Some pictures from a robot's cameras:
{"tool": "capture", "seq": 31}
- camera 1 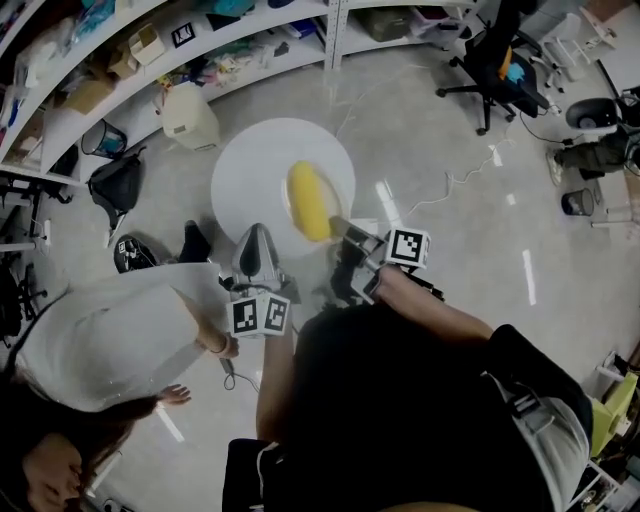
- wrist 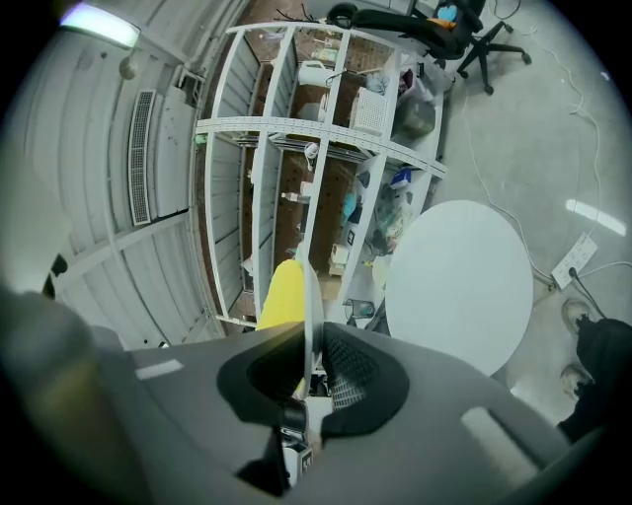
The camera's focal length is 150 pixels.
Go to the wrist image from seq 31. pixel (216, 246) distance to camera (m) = 1.23
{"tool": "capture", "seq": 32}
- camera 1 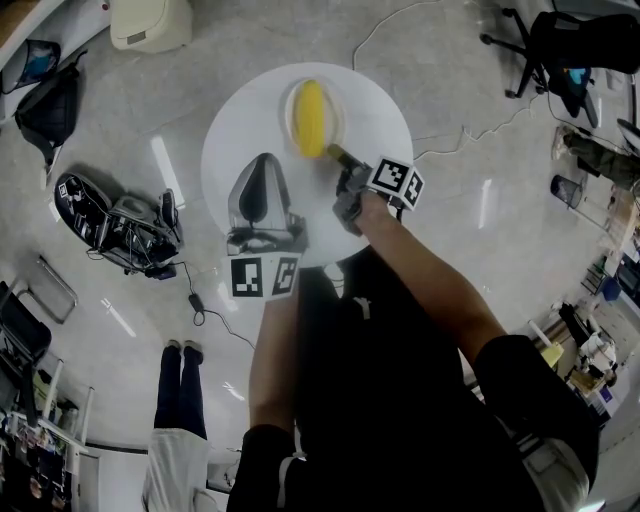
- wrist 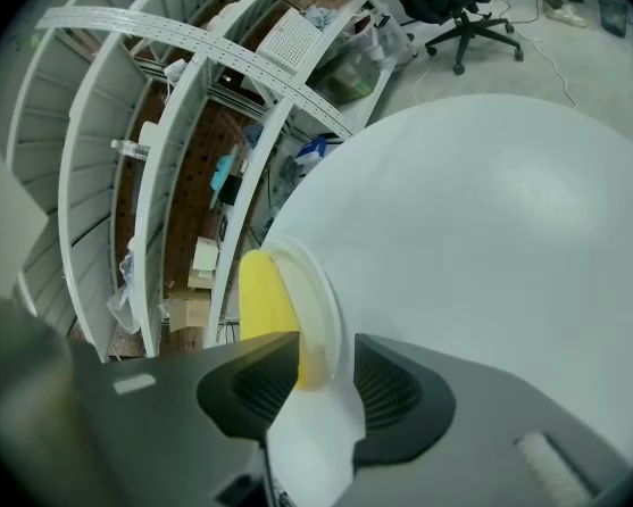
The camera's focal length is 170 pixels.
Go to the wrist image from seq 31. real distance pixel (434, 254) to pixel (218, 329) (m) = 3.31
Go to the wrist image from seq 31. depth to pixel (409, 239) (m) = 0.48
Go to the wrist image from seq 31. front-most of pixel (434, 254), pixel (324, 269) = pixel (434, 254)
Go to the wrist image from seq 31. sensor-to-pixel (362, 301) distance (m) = 1.50
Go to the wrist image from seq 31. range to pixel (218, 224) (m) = 1.22
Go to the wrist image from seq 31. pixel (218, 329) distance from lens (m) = 2.31
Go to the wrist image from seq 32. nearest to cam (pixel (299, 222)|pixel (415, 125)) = pixel (415, 125)
